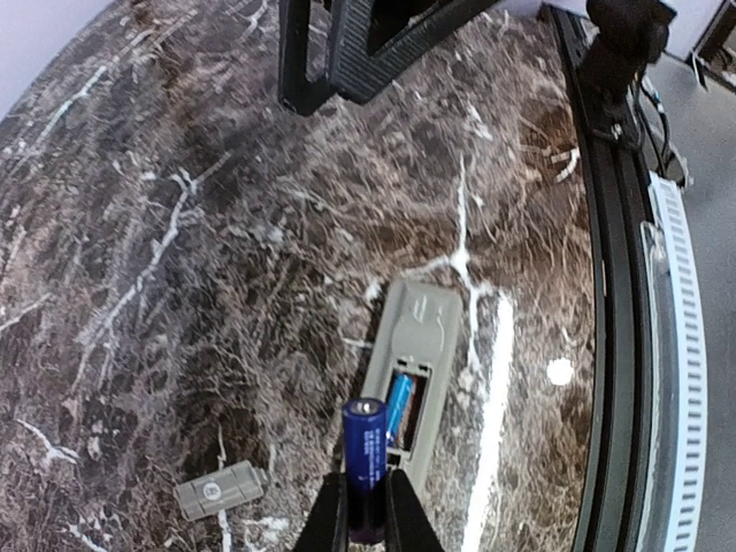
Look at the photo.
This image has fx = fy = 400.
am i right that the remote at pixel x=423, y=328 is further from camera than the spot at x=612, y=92 no
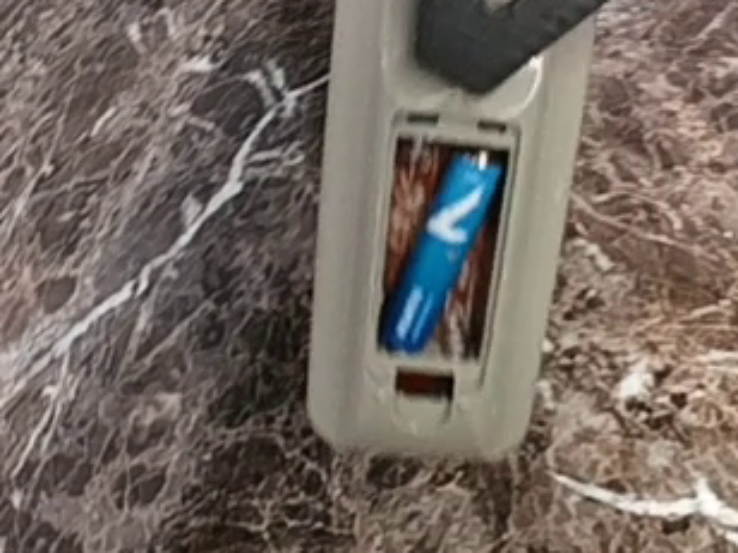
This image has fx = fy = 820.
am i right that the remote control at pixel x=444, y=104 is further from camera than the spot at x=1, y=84 no
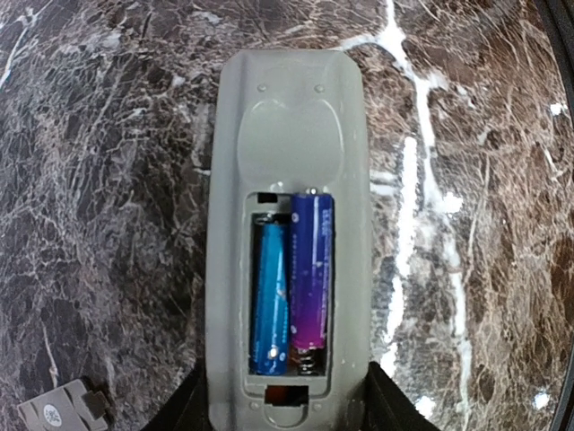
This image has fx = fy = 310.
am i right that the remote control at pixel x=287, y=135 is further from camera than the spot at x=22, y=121 no
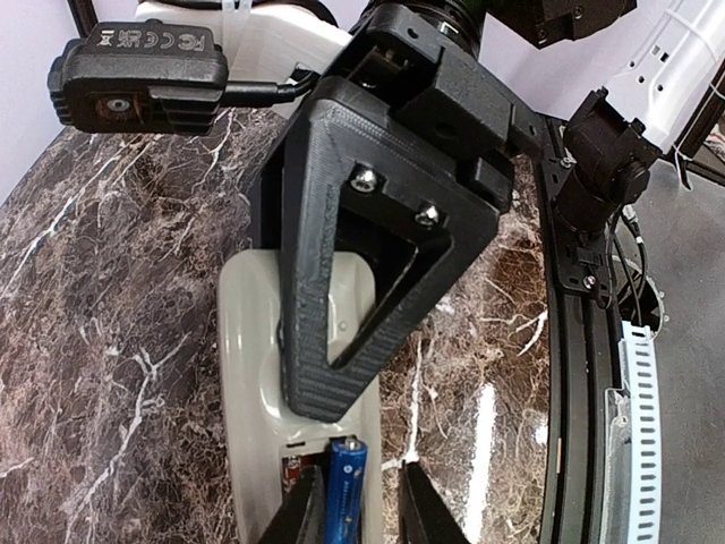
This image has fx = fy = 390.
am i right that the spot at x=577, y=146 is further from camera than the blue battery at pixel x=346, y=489 yes
